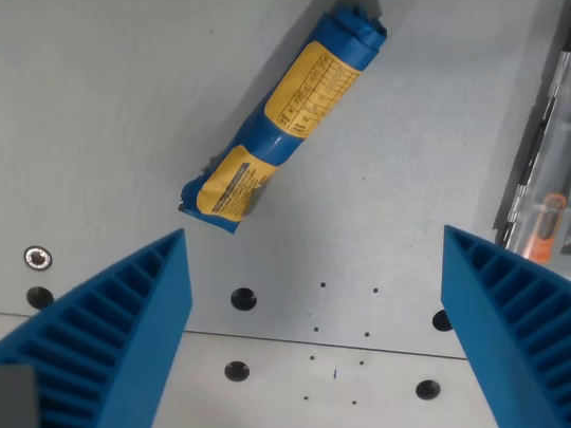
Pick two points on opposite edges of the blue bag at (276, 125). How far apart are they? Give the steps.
Physical size ≈ 15.1 cm
Endpoints: (200, 219), (368, 12)
Size in the image = √((368 − 200)² + (219 − 12)²) = 267 px
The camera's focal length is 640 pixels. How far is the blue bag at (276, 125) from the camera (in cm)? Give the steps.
Depth = focal length × physical size / size in the image = 640 × 15.1 / 267 = 36.2 cm
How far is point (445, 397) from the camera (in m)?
0.481
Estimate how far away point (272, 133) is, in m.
0.353
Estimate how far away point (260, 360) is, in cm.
46.4
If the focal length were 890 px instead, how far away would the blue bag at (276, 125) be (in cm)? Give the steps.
Depth = focal length × physical size / size in the image = 890 × 15.1 / 267 = 50.3 cm
